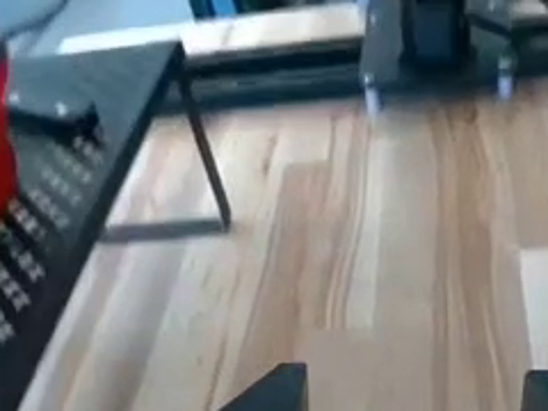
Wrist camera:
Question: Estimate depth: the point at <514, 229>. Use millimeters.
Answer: 469

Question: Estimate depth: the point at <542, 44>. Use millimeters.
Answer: 603

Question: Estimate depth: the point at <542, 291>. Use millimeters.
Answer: 422

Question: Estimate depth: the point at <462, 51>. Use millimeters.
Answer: 604

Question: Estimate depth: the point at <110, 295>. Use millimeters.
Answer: 508

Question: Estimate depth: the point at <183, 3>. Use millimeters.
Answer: 2974

